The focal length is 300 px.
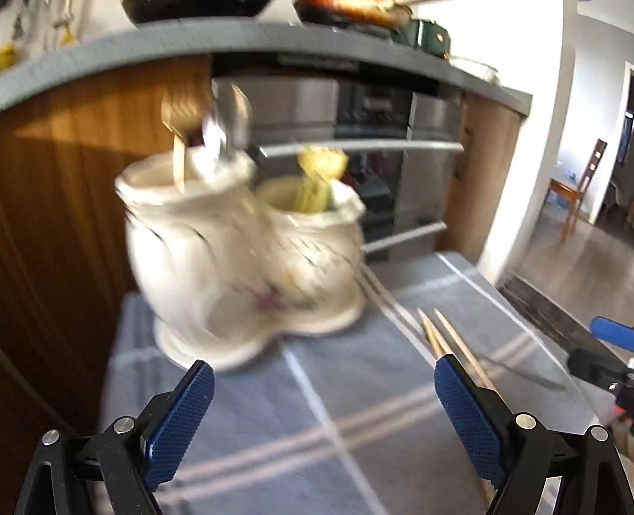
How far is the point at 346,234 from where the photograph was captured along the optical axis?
20.4 cm

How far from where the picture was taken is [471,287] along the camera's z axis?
0.329 metres

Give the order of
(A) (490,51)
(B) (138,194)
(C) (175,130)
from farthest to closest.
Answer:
(A) (490,51) → (C) (175,130) → (B) (138,194)

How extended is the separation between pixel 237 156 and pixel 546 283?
5.418 feet

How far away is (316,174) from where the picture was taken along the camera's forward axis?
0.789 feet

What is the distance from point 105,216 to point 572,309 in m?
1.743

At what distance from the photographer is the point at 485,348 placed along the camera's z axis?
9.83 inches

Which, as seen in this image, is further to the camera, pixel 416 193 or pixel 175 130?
pixel 416 193

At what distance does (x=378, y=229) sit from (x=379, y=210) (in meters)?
0.050

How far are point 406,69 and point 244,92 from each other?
0.290 m

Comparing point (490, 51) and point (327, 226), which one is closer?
point (327, 226)

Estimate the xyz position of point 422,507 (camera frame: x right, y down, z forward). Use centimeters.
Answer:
(6.7, 15.8, 13.2)

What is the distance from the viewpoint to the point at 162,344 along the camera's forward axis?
207 millimetres

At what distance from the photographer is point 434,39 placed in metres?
0.851

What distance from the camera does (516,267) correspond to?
1.204m

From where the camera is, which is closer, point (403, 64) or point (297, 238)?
point (297, 238)

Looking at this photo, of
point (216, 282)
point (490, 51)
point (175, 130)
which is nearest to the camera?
point (216, 282)

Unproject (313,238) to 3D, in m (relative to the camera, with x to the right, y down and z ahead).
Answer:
(-0.002, -0.013, 0.194)

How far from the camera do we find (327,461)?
163 millimetres

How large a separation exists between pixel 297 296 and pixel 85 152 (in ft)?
1.070

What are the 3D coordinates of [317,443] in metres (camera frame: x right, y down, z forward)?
(0.000, 0.125, 0.174)

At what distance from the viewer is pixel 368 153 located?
534 millimetres

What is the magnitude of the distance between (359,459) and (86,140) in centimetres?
43.4
